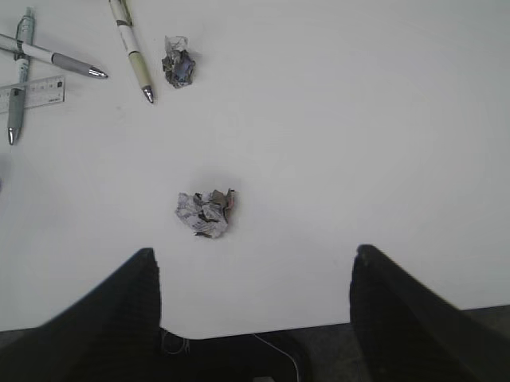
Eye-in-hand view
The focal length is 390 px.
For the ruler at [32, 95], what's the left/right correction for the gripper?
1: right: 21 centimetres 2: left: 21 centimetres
2
